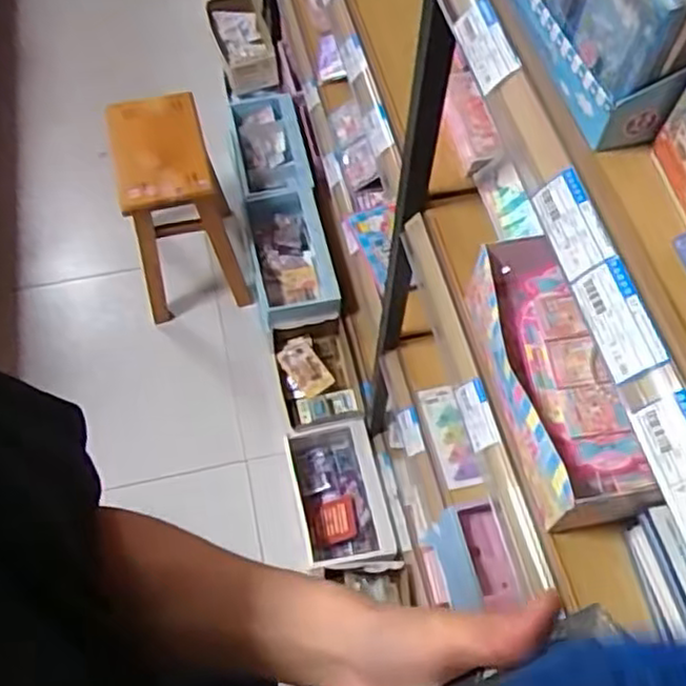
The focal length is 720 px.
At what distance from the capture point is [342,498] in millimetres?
1590

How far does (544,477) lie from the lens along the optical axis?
0.690 m

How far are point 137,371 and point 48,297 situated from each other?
329mm

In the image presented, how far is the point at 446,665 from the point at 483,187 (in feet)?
2.368

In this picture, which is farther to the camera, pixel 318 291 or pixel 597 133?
pixel 318 291

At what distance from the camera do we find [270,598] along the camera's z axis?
16.06 inches

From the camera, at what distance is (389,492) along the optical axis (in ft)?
5.070

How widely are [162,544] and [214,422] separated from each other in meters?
1.325

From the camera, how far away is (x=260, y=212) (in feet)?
6.147

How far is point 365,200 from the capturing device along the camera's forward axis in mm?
1403

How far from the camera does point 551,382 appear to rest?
0.738m

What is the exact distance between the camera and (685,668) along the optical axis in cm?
22.8

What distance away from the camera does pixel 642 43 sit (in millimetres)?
460

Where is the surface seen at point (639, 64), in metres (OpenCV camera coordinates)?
(0.195, -0.183, 0.474)

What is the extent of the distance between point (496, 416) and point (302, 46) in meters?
1.531

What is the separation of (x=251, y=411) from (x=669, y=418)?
1383 mm

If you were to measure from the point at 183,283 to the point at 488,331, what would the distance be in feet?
4.245

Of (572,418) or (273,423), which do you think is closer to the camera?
(572,418)

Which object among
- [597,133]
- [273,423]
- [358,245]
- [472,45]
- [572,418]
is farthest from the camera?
[273,423]

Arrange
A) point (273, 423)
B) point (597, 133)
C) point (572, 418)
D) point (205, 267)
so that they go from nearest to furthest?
point (597, 133)
point (572, 418)
point (273, 423)
point (205, 267)

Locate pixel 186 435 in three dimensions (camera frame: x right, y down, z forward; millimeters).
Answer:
(-388, 229, 1794)

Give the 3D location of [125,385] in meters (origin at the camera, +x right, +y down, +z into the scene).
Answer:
(-0.563, 0.110, 1.869)

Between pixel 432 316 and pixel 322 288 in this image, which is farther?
pixel 322 288
